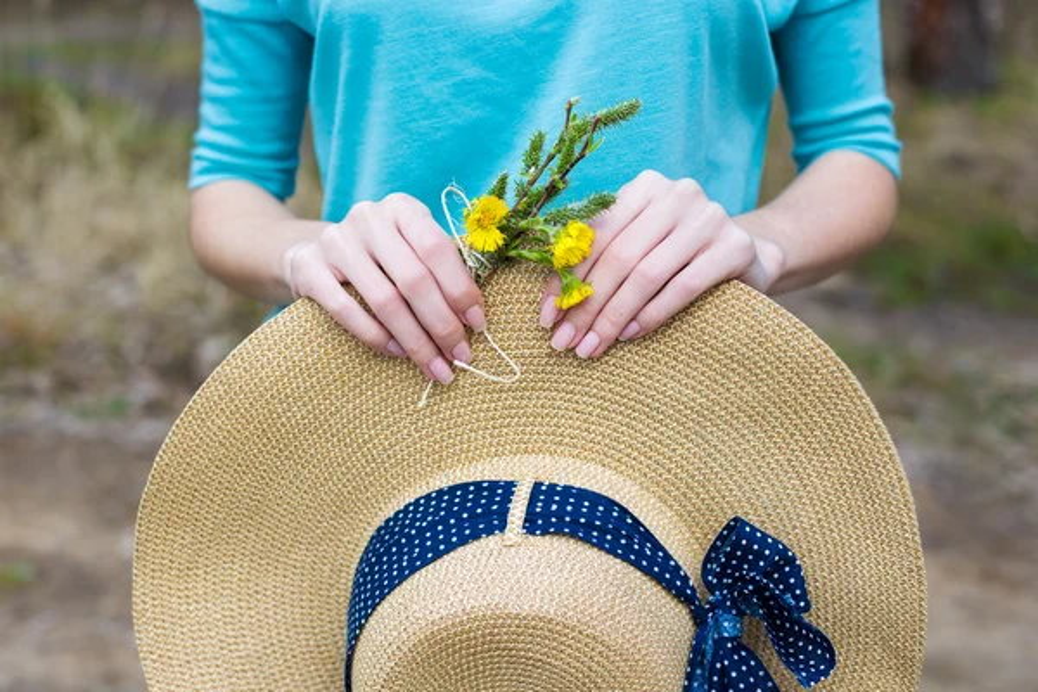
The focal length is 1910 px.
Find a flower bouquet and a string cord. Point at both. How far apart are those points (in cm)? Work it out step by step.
Flower bouquet: at (533, 203), depth ~ 103.2 cm
String cord: at (473, 267), depth ~ 103.9 cm
Gap in the image plane ~ 4.8 cm
Depth gap = 103.9 - 103.2 = 0.7 cm
Straight-line distance = sqrt(gap in the image plane**2 + depth gap**2) = sqrt(4.8**2 + 0.7**2) = 4.9 cm
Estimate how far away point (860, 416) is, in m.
1.049
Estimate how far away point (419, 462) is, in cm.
108.9
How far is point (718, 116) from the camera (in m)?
1.171
